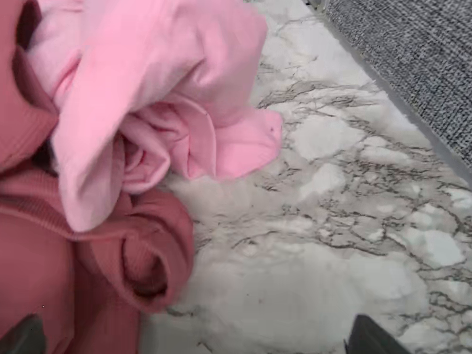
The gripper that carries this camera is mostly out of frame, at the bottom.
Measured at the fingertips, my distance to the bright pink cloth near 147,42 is 3.7 inches.
